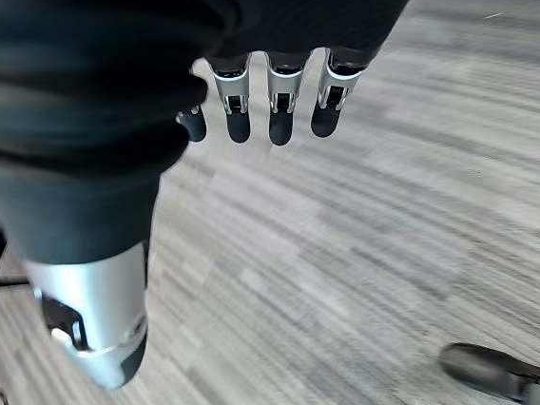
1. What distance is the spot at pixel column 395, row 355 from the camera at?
55.7 cm
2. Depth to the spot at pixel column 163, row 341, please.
80.0 cm
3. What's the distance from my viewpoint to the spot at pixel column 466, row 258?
54.1 cm
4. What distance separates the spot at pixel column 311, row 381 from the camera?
60.9 cm
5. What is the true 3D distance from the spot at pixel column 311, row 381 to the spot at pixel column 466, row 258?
37.5 cm
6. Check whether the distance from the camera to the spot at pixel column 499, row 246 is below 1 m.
Yep
